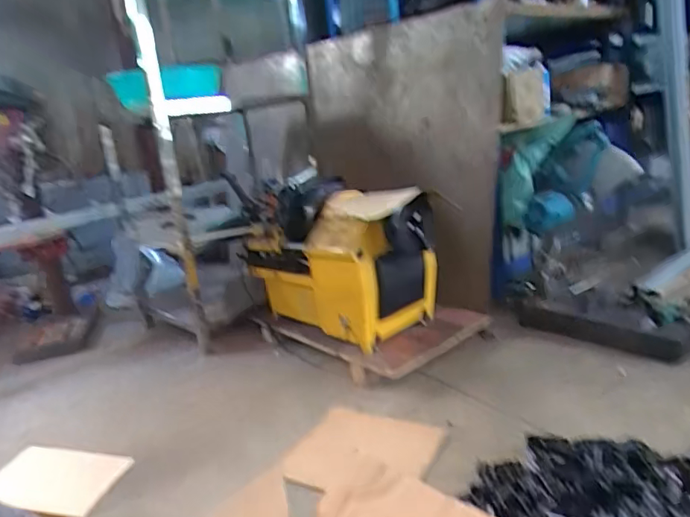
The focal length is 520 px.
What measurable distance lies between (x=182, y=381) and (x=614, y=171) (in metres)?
1.374

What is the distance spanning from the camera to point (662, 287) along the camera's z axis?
5.676 feet

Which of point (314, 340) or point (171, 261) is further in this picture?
point (171, 261)

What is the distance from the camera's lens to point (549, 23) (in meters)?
1.729

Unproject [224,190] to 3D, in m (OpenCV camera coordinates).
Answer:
(-0.557, -0.315, 2.388)

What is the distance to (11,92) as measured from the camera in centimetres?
201.1

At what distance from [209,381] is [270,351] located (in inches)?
9.45

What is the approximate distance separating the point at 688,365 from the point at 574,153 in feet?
2.198

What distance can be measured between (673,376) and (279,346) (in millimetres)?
1107

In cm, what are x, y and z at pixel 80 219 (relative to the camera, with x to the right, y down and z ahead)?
(-110.9, -16.4, 216.7)

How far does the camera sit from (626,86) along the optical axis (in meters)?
2.045

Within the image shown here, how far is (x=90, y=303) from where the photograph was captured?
8.586 feet

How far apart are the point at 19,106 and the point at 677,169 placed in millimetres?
2627

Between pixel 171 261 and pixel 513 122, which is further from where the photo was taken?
pixel 171 261

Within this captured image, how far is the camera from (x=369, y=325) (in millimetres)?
1429

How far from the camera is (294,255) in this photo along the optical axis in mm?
1554

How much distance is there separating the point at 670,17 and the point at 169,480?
7.479 feet

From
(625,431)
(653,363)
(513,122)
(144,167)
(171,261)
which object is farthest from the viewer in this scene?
(144,167)

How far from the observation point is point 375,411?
132.4 cm

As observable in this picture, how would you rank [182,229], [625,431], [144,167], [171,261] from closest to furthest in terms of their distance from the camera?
[625,431]
[182,229]
[171,261]
[144,167]

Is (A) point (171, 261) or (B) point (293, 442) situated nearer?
(B) point (293, 442)

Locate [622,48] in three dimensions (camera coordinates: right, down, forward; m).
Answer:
(1.157, -0.874, 2.151)

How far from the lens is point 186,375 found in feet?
5.236
